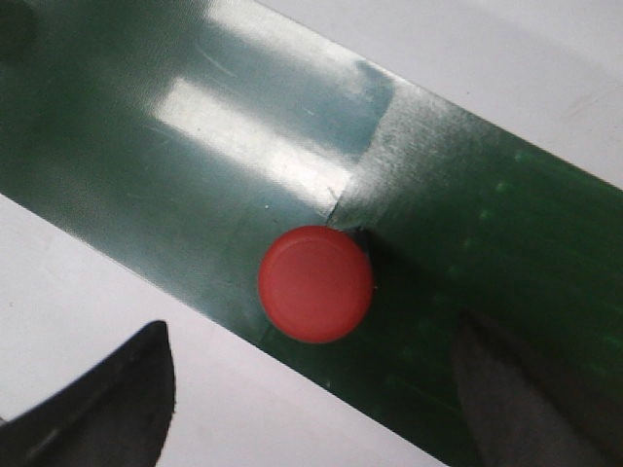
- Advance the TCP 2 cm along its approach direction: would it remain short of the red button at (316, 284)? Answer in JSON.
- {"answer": false}
